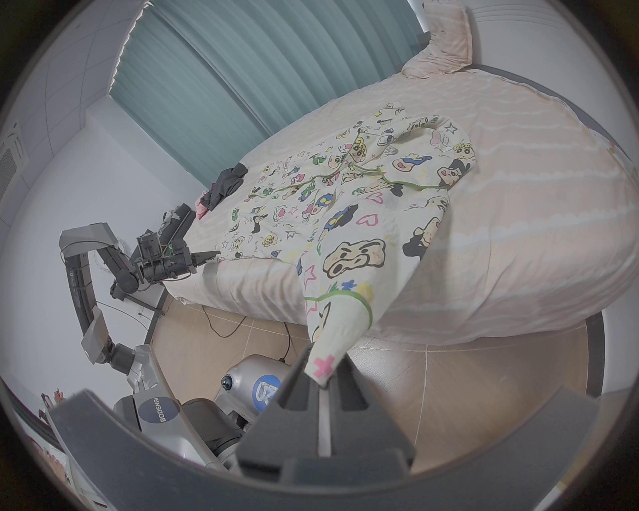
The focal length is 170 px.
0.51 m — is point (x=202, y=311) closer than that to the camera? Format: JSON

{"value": false}

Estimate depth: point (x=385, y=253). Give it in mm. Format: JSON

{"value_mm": 112}

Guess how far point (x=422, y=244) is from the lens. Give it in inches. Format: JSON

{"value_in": 4.6}

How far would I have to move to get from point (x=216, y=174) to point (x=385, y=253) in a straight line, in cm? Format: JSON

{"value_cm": 276.5}

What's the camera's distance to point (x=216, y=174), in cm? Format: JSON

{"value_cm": 210.3}

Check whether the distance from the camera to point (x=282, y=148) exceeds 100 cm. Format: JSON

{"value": false}

